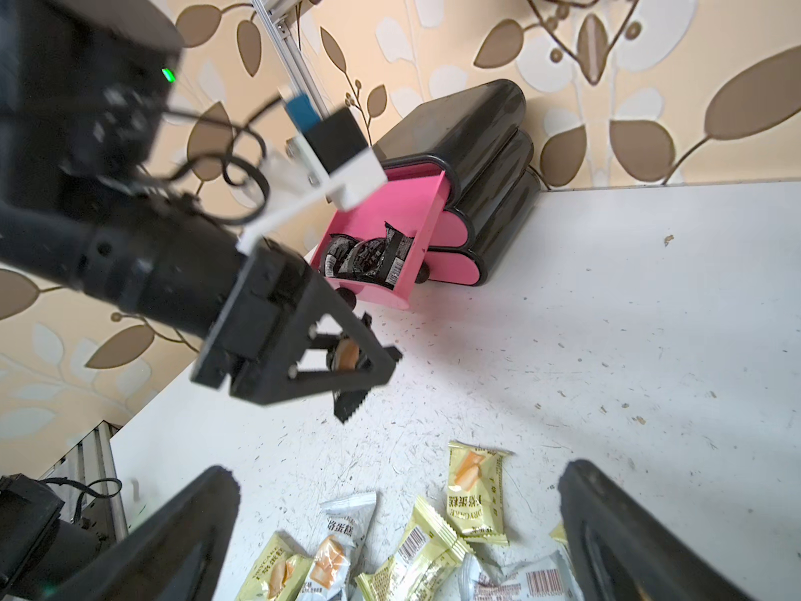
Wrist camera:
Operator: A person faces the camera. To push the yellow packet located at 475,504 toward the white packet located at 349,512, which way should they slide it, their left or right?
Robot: right
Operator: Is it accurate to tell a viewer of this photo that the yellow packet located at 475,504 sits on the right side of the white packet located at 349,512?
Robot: yes
